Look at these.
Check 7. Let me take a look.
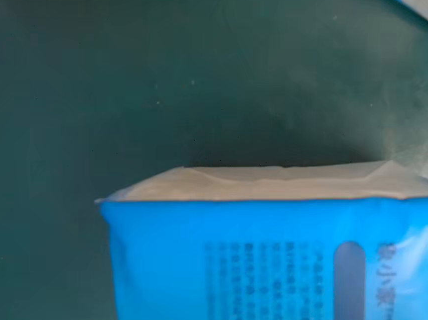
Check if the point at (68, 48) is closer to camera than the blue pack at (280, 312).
No.

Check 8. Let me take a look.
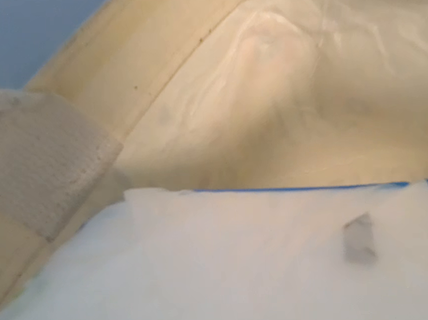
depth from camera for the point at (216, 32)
11.7cm.

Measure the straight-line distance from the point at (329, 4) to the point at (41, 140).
9.6cm.

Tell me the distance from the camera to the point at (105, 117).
11.5cm.

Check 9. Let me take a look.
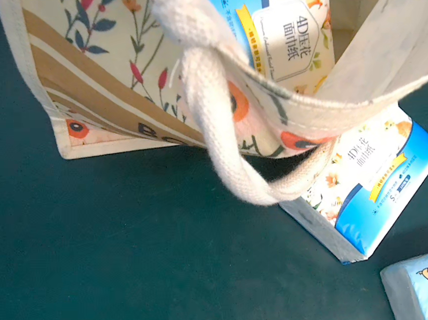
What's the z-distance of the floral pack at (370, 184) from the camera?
26.3cm.

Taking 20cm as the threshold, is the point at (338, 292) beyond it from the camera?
Yes.

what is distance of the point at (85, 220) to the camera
33.8cm.

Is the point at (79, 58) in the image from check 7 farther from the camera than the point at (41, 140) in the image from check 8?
Yes.

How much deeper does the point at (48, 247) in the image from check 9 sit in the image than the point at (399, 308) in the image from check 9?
5.5cm.

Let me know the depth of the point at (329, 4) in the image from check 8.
10.7cm.

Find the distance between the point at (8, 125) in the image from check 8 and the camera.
10.7cm.

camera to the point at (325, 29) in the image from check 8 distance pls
11.2cm.

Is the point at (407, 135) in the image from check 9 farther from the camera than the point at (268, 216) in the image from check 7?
Yes.

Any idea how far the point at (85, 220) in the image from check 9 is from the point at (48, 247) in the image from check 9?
3.6cm.

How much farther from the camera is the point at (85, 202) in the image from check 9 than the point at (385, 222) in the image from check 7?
27.3cm.

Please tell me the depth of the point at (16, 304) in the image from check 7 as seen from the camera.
18.3cm.

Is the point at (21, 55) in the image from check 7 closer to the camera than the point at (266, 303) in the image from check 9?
Yes.

